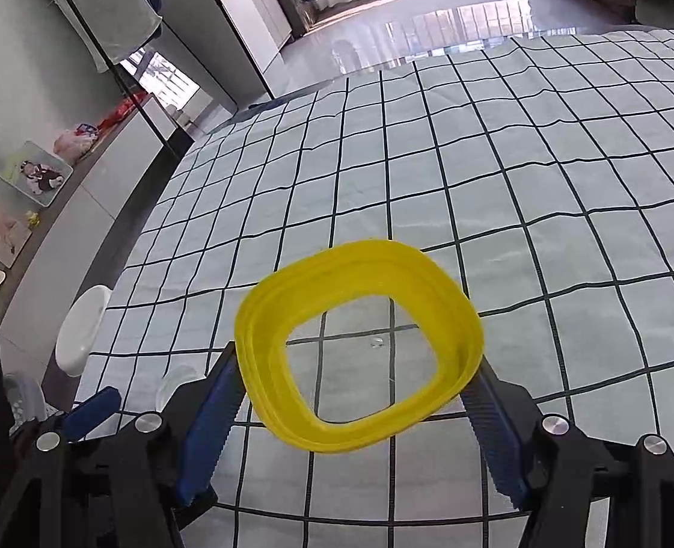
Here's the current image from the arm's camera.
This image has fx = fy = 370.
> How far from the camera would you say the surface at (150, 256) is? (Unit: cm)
32 cm.
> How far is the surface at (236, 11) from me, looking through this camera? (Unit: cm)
143 cm.
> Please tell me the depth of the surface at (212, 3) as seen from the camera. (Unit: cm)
127 cm.
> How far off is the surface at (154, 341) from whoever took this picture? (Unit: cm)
25 cm.
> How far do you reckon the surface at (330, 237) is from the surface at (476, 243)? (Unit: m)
0.09 m.
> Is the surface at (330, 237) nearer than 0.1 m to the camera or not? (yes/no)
No.
